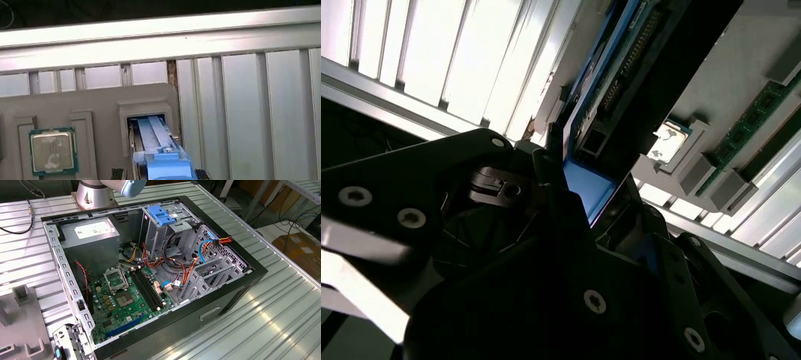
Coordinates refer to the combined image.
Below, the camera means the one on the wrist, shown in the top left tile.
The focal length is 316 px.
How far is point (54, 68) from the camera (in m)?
0.271
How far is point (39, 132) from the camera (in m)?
0.252
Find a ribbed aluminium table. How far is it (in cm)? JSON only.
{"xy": [287, 105], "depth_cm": 27.9}
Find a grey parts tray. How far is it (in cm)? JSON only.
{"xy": [102, 101], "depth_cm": 26.4}
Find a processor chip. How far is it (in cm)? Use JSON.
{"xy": [52, 150], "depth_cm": 25.0}
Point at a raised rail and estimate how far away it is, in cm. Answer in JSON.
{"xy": [142, 45], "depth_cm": 27.4}
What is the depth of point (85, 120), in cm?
25.5
